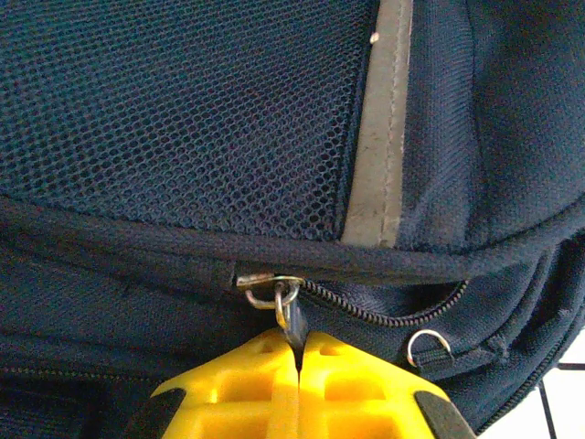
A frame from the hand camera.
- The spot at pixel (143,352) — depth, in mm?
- 88 mm
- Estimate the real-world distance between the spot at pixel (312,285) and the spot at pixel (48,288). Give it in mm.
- 62 mm
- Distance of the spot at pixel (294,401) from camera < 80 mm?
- yes
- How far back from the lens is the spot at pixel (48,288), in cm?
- 8.4 cm
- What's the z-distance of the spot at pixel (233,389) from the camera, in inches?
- 2.8 in
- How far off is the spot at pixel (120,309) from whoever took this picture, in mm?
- 87 mm
